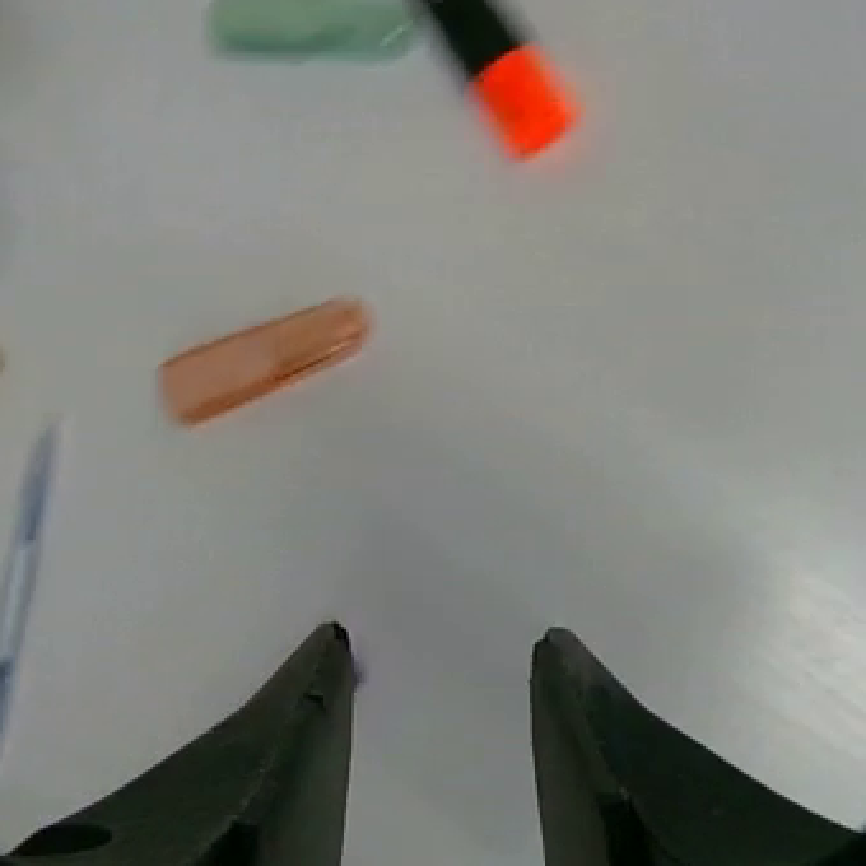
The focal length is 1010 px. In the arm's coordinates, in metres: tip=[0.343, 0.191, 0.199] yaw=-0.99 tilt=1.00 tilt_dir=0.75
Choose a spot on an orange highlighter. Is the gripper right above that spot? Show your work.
Orange highlighter: pixel (525, 105)
Going straight down, the gripper lands at: (601, 635)
Gap right in the image: about -0.021 m
Gap up in the image: about 0.191 m
Image right, in the arm's axes = (cos(yaw), sin(yaw)) = (cos(-0.99), sin(-0.99)) = (0.549, -0.836)
Image up, in the arm's axes = (-sin(yaw), cos(yaw)) = (0.836, 0.549)
Move = gap right * image right + gap up * image up = -0.021 * (0.549, -0.836) + 0.191 * (0.836, 0.549) = (0.148, 0.122) m
New position = tip + move = (0.343, 0.191) + (0.148, 0.122) = (0.491, 0.313) m
Length of the move = sqrt(0.148^2 + 0.122^2) = 0.192 m
Lined up (within 0.02 m)? 0.192 >= 0.02, so no
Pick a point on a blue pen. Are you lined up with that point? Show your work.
Blue pen: pixel (39, 475)
Going straight down, the gripper lands at: (601, 635)
Gap right in the image: about -0.228 m
Gap up in the image: about 0.066 m
Image right, in the arm's axes = (cos(yaw), sin(yaw)) = (cos(-0.99), sin(-0.99)) = (0.549, -0.836)
Image up, in the arm's axes = (-sin(yaw), cos(yaw)) = (0.836, 0.549)
Move = gap right * image right + gap up * image up = -0.228 * (0.549, -0.836) + 0.066 * (0.836, 0.549) = (-0.070, 0.227) m
New position = tip + move = (0.343, 0.191) + (-0.070, 0.227) = (0.273, 0.418) m
Length of the move = sqrt((-0.070)^2 + 0.227^2) = 0.238 m
Lined up (within 0.02 m)? 0.238 >= 0.02, so no
